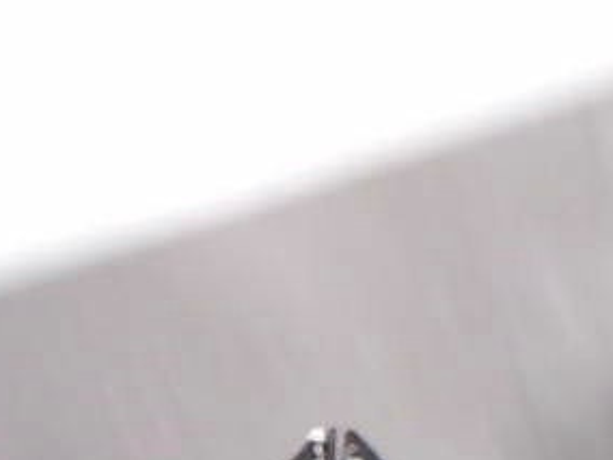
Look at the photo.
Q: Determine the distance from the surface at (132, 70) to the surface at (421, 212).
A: approximately 11.6 inches
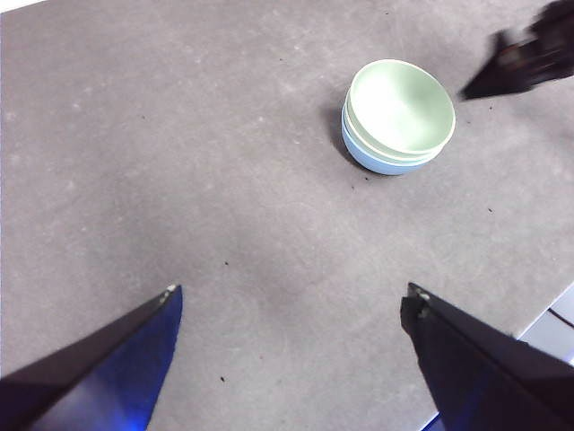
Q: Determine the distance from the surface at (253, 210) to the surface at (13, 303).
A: approximately 10.7 inches
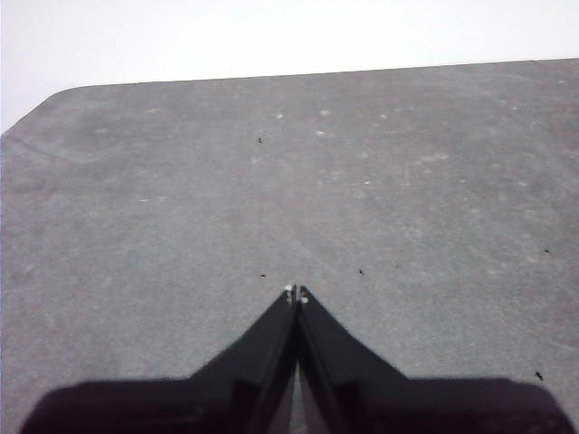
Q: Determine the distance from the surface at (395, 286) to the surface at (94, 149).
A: approximately 16.1 inches
